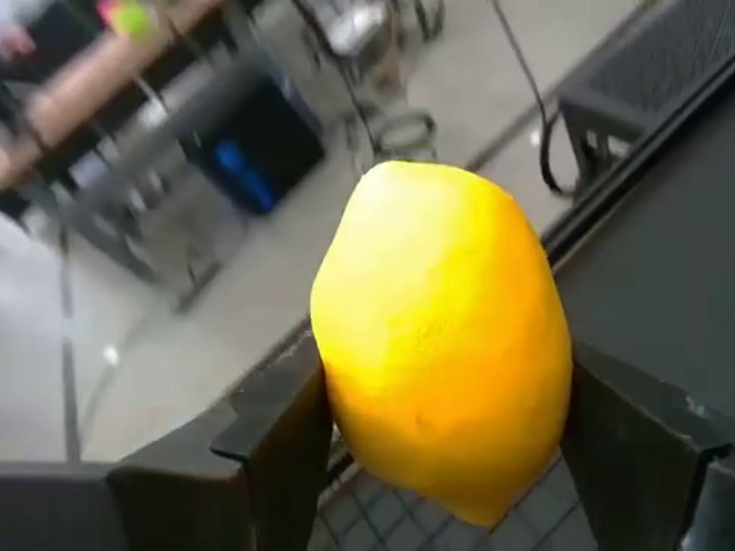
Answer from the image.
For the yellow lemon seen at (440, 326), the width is 2 in.
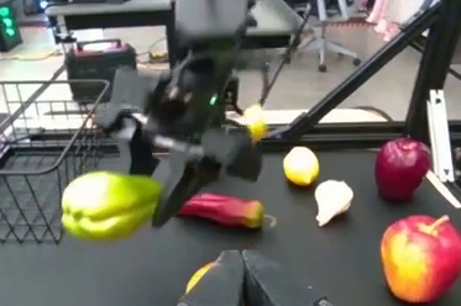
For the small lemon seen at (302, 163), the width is 2 in.
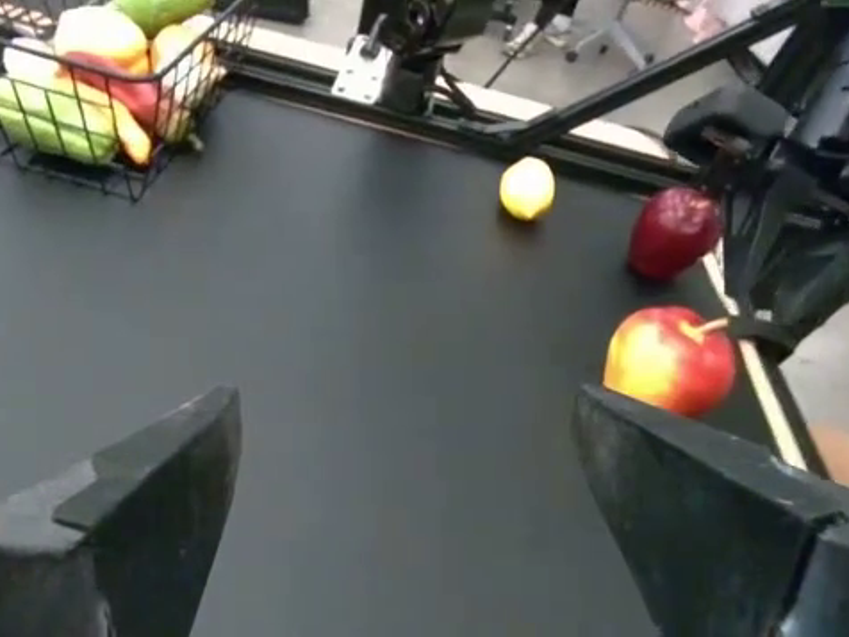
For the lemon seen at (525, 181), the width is 2 in.
